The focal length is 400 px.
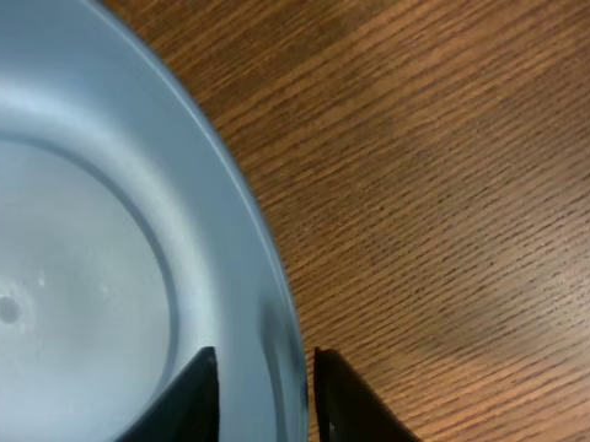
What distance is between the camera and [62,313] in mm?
130

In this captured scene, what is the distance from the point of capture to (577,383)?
0.131 m

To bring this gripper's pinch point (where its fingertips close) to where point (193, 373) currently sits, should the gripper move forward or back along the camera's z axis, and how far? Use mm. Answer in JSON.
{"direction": "back", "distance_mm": 20}

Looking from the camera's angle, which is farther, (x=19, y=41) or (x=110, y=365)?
(x=110, y=365)

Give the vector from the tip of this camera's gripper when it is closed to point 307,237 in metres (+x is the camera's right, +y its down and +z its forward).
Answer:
(0.009, -0.029, 0.032)

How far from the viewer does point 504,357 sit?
5.14 inches

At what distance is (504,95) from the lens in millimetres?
118

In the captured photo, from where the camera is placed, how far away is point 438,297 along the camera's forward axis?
129 mm

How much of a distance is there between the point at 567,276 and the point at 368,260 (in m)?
0.061

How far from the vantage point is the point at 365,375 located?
0.134 m

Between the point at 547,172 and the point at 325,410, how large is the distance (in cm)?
9.5

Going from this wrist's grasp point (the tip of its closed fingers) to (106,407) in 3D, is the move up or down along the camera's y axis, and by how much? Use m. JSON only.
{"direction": "down", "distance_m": 0.031}

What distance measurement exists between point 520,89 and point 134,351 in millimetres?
146

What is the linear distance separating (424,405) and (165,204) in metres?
0.108

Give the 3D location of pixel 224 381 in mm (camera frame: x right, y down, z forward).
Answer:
(-24, 53, 132)

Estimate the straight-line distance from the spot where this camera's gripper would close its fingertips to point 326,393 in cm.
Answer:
2.0

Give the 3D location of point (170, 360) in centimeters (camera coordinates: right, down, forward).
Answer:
(-4.2, 4.7, 13.2)

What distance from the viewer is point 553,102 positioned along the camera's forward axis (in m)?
0.117

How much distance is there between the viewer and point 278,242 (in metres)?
0.128

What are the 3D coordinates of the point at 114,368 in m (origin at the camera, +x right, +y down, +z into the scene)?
(-0.062, 0.051, 0.133)

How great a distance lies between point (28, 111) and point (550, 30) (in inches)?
6.09

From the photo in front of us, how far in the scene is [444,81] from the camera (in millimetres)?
118

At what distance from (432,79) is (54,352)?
0.497 ft
